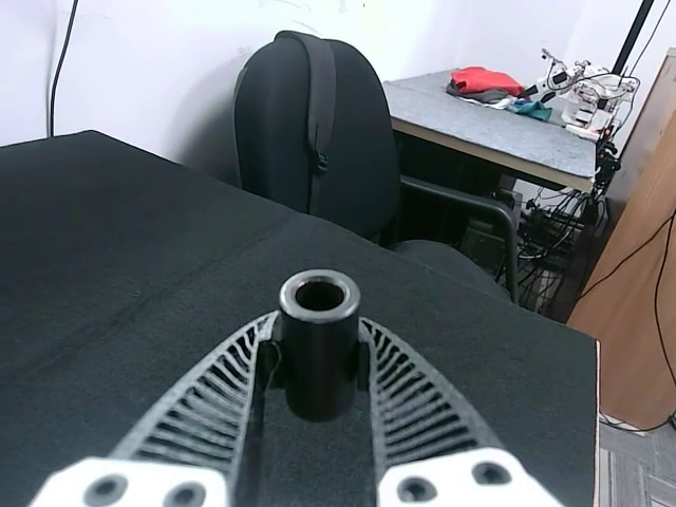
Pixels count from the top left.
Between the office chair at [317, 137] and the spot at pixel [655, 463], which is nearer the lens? The office chair at [317, 137].
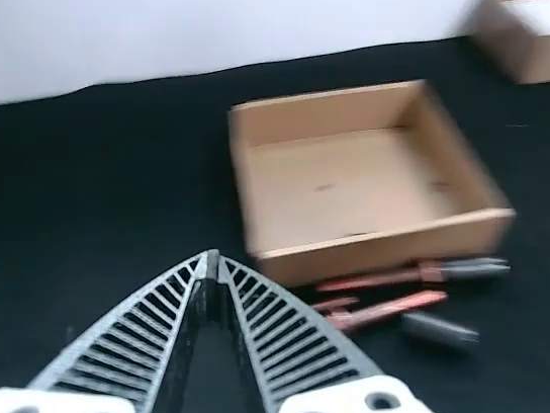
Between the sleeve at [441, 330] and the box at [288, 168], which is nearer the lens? The sleeve.
